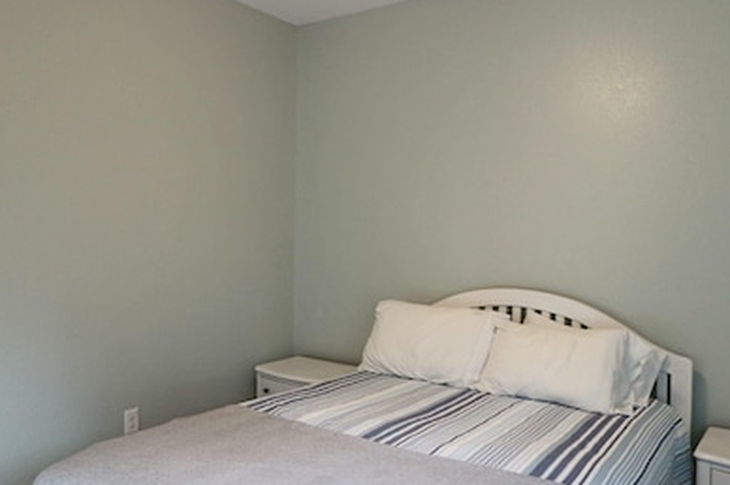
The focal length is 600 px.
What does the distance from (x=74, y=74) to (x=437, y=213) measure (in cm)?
186

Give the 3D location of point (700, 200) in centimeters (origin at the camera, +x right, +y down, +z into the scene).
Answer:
(142, -18, 249)

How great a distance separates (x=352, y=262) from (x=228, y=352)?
34.9 inches

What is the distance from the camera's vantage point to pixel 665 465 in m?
2.10

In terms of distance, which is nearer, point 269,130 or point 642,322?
point 642,322

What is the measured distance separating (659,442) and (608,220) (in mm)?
1020

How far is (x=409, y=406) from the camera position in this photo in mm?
2349

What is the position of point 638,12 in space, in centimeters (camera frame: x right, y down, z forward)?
(122, -102, 264)

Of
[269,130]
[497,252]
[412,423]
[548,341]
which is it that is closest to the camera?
[412,423]

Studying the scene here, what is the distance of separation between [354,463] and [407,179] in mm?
1946

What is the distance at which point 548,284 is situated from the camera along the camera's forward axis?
2.89 meters

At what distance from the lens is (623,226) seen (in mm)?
2676

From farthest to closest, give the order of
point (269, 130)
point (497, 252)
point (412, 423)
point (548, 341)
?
point (269, 130) → point (497, 252) → point (548, 341) → point (412, 423)

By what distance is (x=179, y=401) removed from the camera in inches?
124

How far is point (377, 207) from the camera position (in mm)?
3493

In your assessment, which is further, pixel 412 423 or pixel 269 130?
pixel 269 130

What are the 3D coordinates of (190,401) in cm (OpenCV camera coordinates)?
(-92, 85, 320)

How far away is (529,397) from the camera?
2453 millimetres

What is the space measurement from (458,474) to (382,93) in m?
2.37

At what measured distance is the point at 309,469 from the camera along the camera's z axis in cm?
168

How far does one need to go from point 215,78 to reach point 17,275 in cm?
145

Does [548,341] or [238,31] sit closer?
[548,341]

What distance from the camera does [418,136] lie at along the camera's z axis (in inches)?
131
